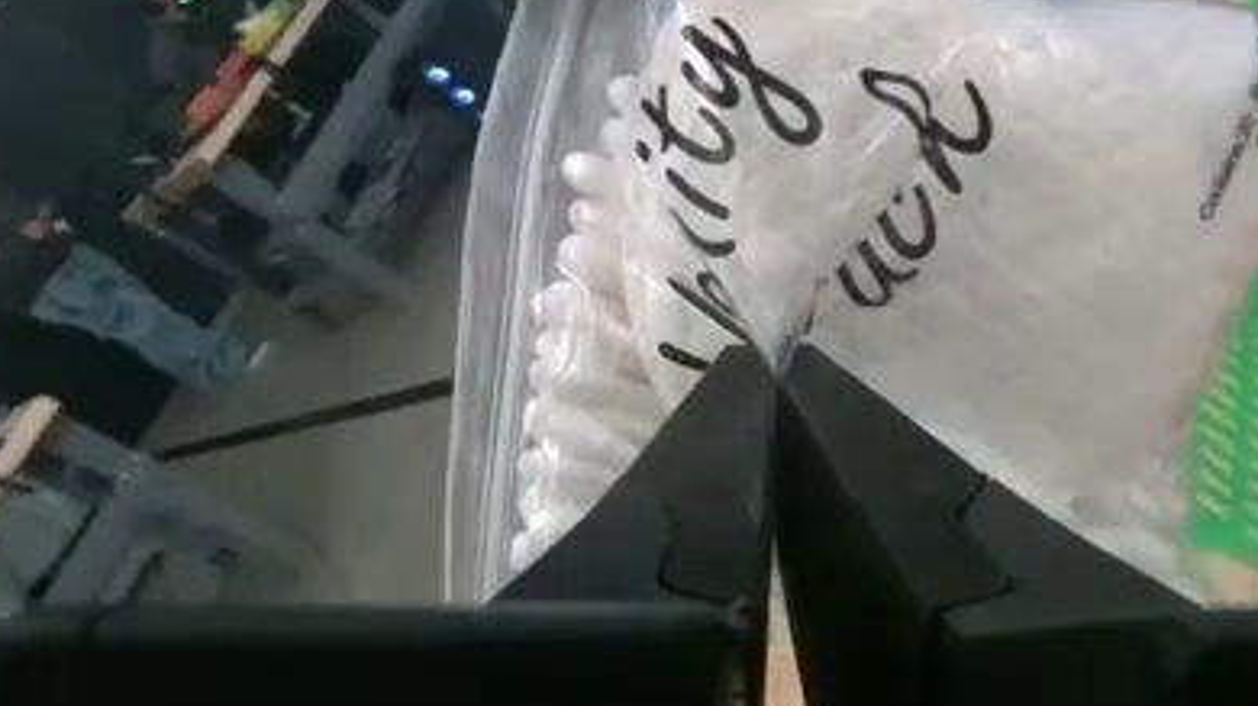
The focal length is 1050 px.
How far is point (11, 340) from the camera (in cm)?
362.3
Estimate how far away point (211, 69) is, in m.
3.662
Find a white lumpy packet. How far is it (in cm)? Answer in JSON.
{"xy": [933, 162], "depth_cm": 10.6}
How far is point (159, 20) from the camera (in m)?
3.700
